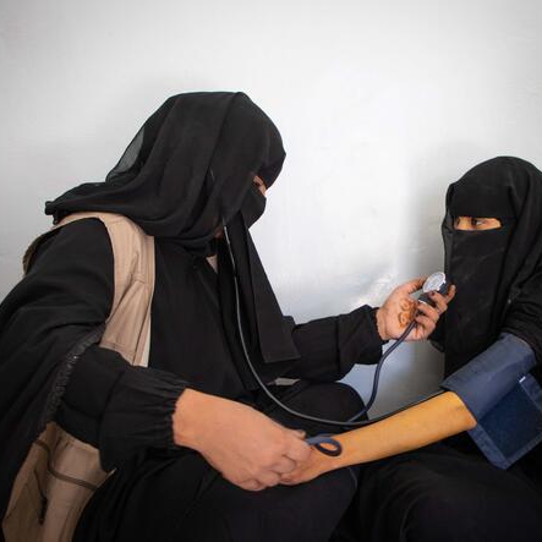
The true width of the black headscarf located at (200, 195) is 41.8 centimetres.
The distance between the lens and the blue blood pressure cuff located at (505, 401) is 97.0 centimetres.
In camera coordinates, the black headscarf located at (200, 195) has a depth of 92.4 centimetres.
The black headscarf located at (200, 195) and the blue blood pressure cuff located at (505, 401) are 66.2 centimetres apart.
